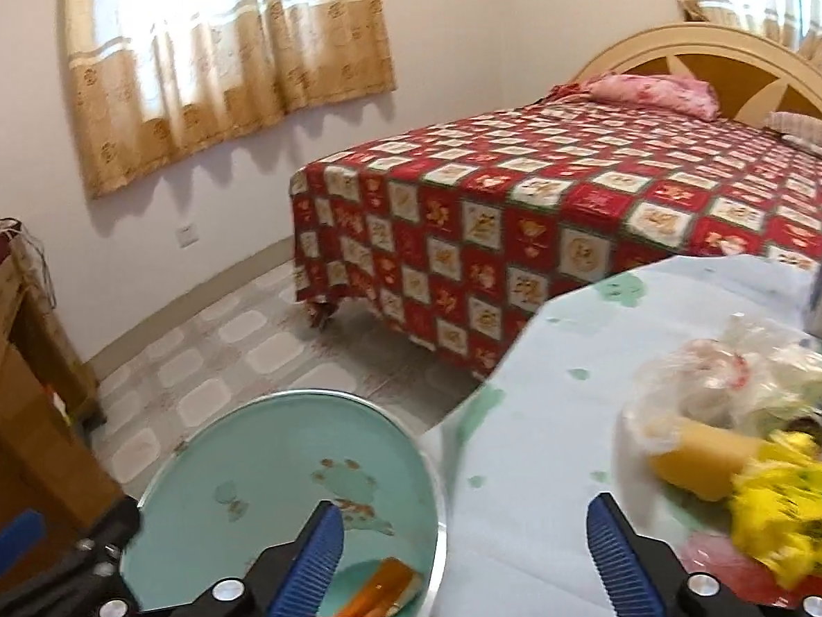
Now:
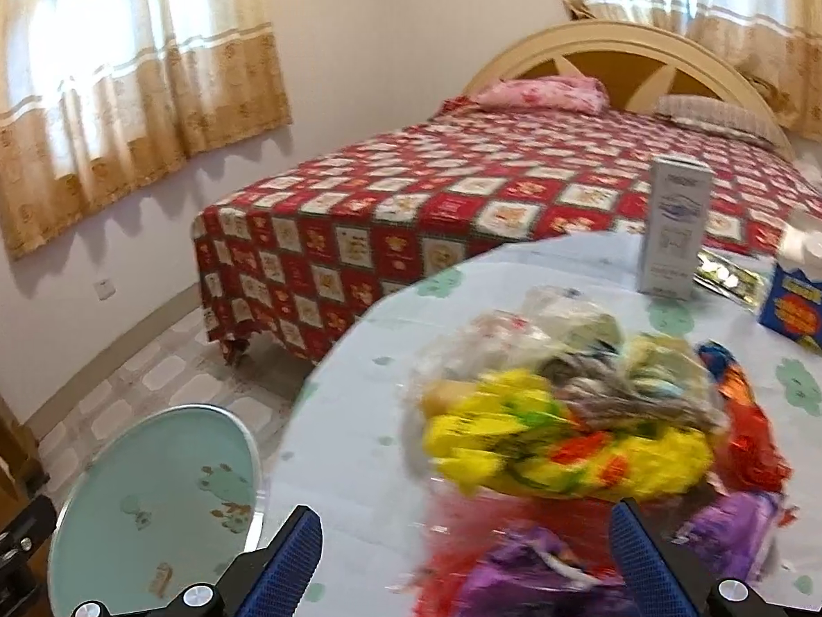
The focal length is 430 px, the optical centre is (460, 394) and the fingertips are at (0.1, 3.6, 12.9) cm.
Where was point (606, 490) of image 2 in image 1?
out of view
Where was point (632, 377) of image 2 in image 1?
out of view
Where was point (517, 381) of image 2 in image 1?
[803, 448]
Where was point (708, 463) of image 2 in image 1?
out of view
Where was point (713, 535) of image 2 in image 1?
out of view
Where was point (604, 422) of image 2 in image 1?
out of view
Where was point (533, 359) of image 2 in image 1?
[764, 407]
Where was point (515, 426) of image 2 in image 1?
out of view
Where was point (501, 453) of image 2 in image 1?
[811, 536]
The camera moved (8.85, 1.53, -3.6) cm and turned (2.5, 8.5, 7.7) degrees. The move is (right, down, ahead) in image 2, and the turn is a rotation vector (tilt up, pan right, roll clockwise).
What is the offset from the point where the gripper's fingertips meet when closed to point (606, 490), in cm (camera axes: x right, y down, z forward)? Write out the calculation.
Match in image 1: out of view, so can't triangulate
Depth: about 14.5 cm
Right of the camera: about 5.2 cm
Down from the camera: about 3.4 cm
Offset = (right, down, depth) - fingertips = (5.2, 3.4, 14.5) - (0.1, 3.6, 12.9) = (5.1, -0.2, 1.6) cm
Would closing now pinch that exact spot? no
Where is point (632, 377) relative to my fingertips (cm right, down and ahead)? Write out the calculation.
Match in image 1: out of view, so can't triangulate
Depth: about 20.4 cm
Right of the camera: about 8.7 cm
Down from the camera: about -0.9 cm
Offset = (right, down, depth) - fingertips = (8.7, -0.9, 20.4) - (0.1, 3.6, 12.9) = (8.6, -4.5, 7.5) cm
Would closing now pinch that exact spot? no
